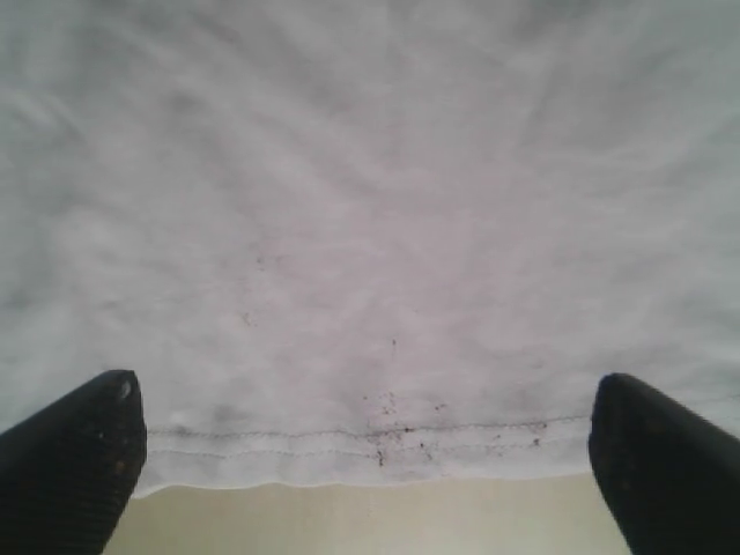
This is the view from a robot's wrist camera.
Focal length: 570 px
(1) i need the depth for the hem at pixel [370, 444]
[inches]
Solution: 7.3 inches
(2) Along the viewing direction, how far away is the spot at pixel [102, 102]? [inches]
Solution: 6.4 inches
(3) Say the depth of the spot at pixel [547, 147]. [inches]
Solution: 6.1 inches
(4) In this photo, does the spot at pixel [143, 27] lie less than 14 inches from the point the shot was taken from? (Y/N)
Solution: Y
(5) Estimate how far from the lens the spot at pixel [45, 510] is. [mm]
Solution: 86 millimetres
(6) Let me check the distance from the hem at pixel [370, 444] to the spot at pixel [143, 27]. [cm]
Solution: 14.1 centimetres
